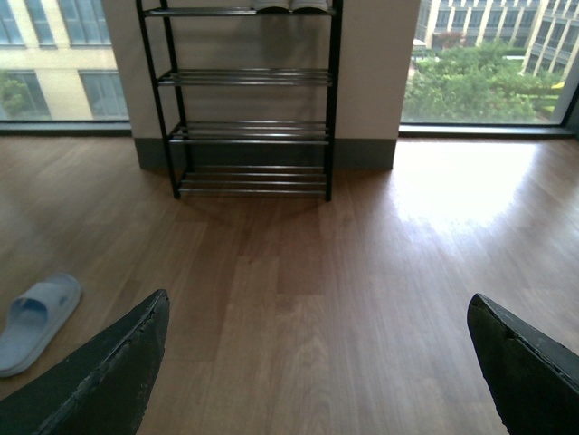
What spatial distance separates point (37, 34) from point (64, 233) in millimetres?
1029

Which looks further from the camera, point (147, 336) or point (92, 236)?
point (92, 236)

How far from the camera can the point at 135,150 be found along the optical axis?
150.5 cm

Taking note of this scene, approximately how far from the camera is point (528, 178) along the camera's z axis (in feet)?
4.233

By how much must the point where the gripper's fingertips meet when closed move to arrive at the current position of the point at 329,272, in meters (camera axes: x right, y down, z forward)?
(0.088, 0.098, 0.765)

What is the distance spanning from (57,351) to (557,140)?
6.399 feet

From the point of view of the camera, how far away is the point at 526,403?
0.077 meters

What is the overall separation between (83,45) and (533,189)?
1831 mm

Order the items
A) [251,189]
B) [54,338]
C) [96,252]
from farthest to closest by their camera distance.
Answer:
1. [251,189]
2. [96,252]
3. [54,338]

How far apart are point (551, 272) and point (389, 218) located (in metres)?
0.416

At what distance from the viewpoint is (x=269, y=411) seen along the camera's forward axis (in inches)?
23.20

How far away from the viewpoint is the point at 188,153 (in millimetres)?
1356

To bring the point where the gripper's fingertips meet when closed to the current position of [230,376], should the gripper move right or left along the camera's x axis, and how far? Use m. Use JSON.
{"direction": "left", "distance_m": 0.114}

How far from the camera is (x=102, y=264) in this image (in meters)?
0.896

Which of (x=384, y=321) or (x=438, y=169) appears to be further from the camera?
(x=438, y=169)

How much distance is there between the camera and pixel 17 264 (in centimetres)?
89.9

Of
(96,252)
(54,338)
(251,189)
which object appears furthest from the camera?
(251,189)

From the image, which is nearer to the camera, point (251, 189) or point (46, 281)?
point (46, 281)

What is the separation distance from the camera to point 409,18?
1.063 meters

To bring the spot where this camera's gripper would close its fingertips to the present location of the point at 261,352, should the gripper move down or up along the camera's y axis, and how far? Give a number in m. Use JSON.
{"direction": "down", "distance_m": 0.225}

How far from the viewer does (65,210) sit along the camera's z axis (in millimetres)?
1113

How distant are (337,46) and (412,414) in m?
0.856

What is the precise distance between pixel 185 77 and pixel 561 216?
1.234 meters

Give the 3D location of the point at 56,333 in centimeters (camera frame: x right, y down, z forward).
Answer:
(-47.2, 22.5, 72.2)

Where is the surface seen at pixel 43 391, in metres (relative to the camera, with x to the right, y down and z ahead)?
(-0.043, 0.029, 0.062)

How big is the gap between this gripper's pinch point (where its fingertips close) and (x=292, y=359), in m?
0.615

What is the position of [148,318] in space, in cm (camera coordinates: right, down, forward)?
(-3.3, 2.3, 8.5)
